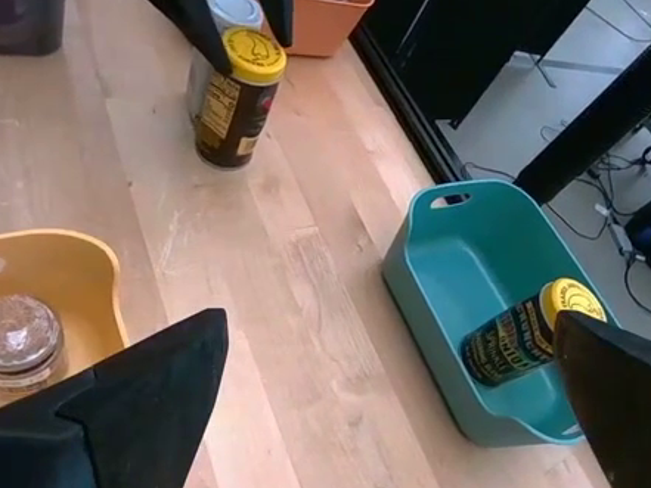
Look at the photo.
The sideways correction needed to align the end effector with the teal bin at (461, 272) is 0.10 meters to the right.
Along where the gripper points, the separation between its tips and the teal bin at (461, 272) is 0.32 meters.
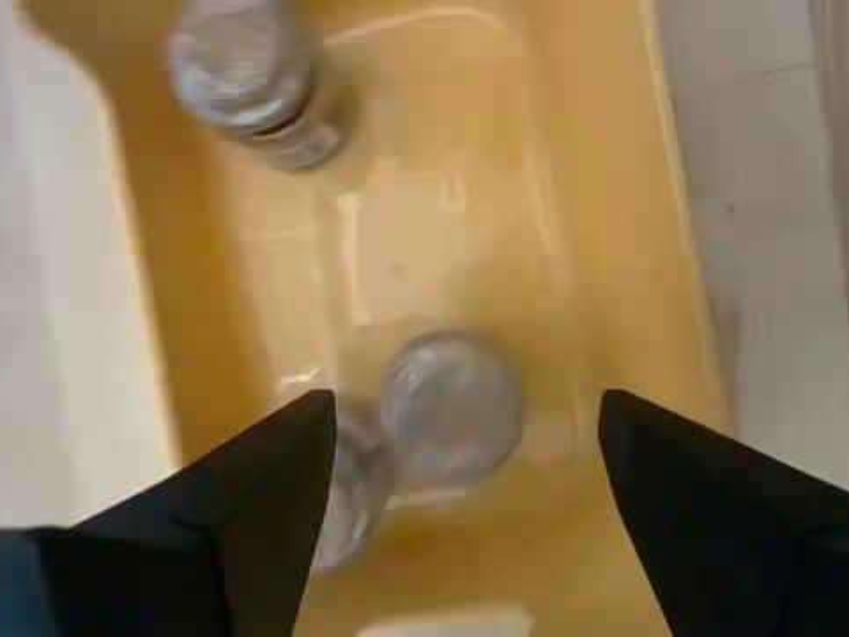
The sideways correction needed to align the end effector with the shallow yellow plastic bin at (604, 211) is 0.05 meters to the right.
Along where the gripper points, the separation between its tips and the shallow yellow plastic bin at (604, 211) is 0.08 meters.
